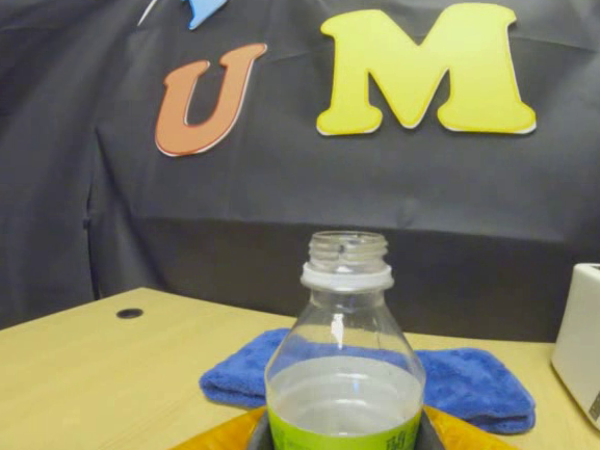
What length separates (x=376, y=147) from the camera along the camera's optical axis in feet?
1.648

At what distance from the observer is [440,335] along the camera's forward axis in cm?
45.7

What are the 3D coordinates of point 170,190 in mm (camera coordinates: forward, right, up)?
(752, -311, 99)

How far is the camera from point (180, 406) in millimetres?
288

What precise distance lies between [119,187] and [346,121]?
718 millimetres

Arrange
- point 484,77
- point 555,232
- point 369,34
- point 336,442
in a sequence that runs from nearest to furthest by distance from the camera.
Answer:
point 336,442, point 555,232, point 484,77, point 369,34

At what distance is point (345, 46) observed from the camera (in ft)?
1.781

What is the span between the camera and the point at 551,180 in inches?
14.37

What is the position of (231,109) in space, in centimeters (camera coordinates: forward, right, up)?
(67.7, -15.4, 28.5)

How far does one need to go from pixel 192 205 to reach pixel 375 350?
2.171 feet

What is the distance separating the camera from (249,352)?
35.1 cm

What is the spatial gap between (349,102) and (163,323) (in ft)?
1.782

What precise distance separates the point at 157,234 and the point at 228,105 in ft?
1.235

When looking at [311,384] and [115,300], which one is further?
[115,300]

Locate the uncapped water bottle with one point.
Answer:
[345,404]

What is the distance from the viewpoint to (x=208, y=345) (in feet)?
1.494

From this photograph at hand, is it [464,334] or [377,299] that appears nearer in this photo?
[377,299]

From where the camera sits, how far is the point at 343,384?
3.77 inches
